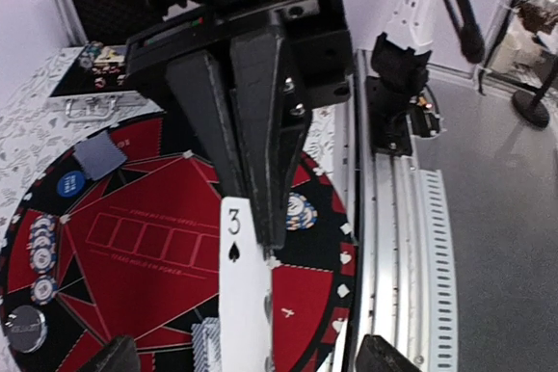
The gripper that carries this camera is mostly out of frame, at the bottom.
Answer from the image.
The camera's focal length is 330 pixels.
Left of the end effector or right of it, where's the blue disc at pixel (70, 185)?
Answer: left
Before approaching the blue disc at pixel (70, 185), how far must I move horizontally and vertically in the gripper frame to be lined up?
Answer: 0.263 m left; 0.099 m down
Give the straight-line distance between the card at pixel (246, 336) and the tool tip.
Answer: approximately 0.012 m
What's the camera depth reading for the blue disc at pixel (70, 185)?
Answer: approximately 0.441 m
